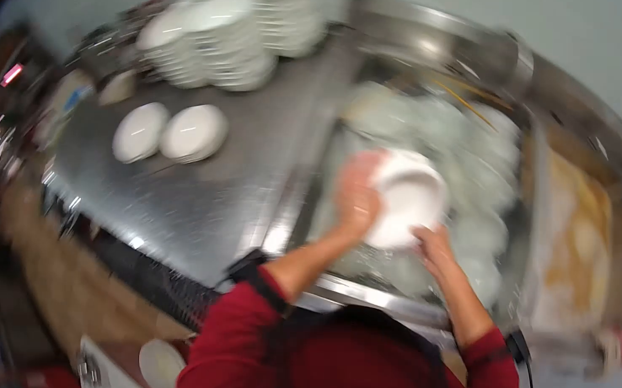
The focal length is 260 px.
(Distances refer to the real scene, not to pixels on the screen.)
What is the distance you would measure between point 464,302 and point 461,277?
4.4 centimetres

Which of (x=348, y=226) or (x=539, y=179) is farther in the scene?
(x=539, y=179)

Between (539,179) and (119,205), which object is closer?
(539,179)

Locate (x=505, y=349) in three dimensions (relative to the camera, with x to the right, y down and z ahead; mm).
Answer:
(307, 238, 267)

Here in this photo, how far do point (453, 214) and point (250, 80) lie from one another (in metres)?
0.602

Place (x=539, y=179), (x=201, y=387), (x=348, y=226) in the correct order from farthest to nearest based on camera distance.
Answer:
(x=539, y=179)
(x=348, y=226)
(x=201, y=387)

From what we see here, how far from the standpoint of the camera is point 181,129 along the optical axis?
60.0 cm

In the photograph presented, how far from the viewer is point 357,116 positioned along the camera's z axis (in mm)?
626

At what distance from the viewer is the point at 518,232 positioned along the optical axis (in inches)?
18.09

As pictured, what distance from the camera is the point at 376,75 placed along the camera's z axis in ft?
2.012

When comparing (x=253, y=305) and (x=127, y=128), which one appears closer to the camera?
(x=253, y=305)

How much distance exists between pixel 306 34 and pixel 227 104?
0.981ft

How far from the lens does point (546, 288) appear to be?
1.404 ft

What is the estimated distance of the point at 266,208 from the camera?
1.589 ft

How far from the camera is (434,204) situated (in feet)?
1.473

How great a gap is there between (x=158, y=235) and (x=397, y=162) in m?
0.634

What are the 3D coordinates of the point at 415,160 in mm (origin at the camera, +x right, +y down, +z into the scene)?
(173, -59, 405)

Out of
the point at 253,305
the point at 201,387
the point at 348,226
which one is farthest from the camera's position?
the point at 348,226

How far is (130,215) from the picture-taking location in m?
0.659

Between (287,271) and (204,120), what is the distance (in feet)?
1.537

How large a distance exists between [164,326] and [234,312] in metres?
1.406

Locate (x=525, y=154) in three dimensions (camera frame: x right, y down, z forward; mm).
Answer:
(536, -122, 483)

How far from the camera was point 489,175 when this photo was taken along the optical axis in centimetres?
51.9
